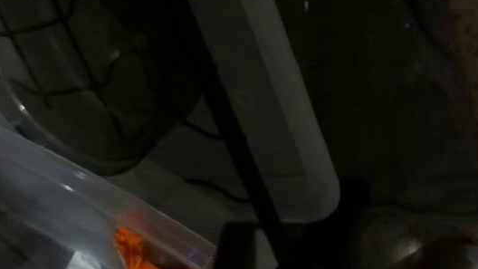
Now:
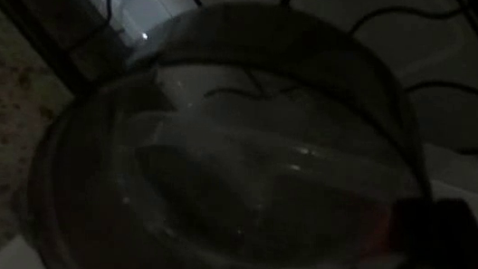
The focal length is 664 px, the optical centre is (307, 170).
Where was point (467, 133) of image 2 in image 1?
[199, 166]
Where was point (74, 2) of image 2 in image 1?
out of view
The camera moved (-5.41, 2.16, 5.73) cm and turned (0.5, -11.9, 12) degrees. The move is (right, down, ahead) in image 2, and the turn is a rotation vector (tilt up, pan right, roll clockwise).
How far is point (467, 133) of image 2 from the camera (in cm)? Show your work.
In image 1: (199, 166)
Lens distortion: small
Corrected for the turn = (199, 166) rotated by (-0.5, 11.9, -12) degrees = (339, 180)
Shift in x = 339 - 467 = -128 px
Pixels from centre = 339 - 307 = 32 px
Depth = (focal length · move right - pixels from centre · move ahead) / shift = (664 · (-5.41) - 32 · 5.73) / (-128) = (-3592.24 - 183.36) / (-128) = -3775.6 / (-128) = 29.5 cm
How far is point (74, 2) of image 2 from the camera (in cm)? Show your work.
In image 1: out of view, so can't triangulate
Depth ≈ 36.2 cm
